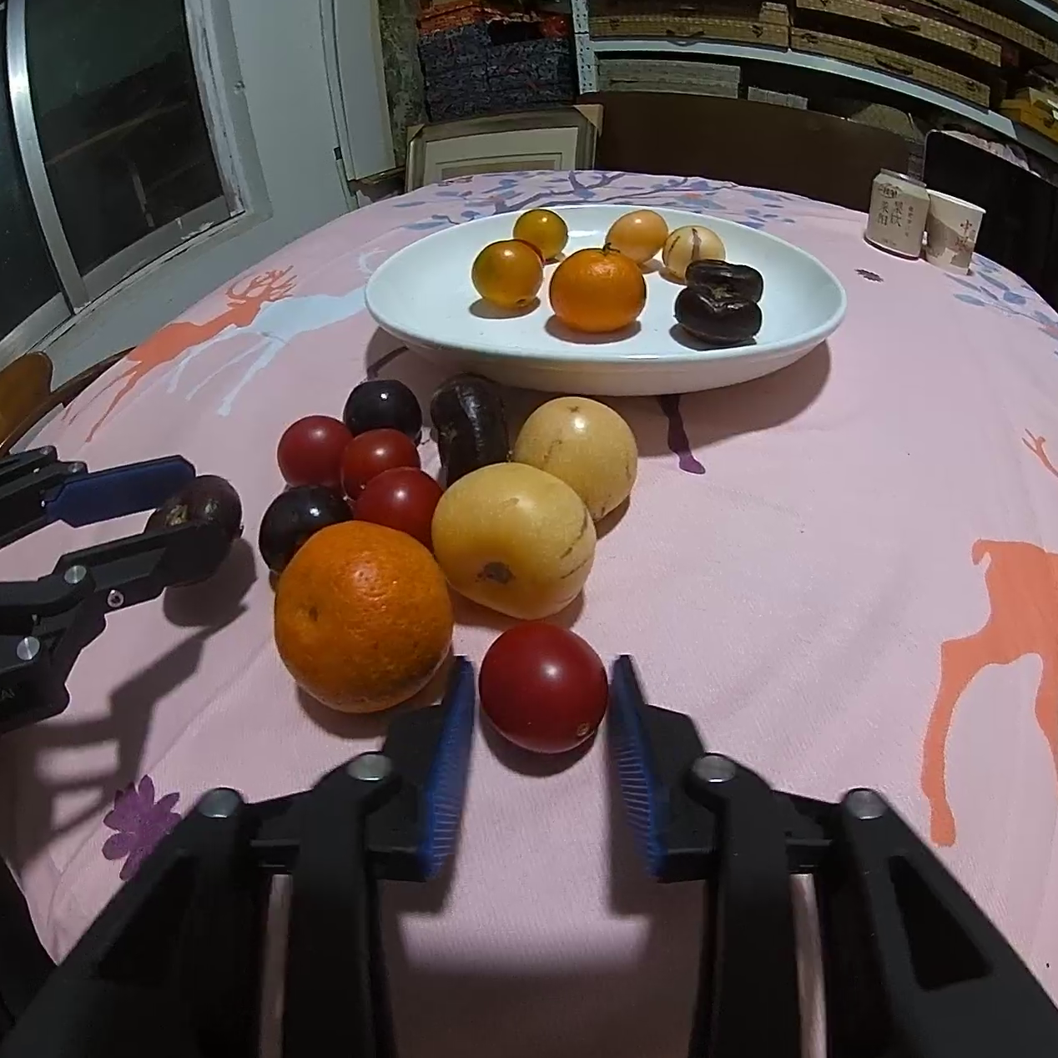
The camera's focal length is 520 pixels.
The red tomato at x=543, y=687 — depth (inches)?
4 inches.
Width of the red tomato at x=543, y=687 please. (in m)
0.03 meters.
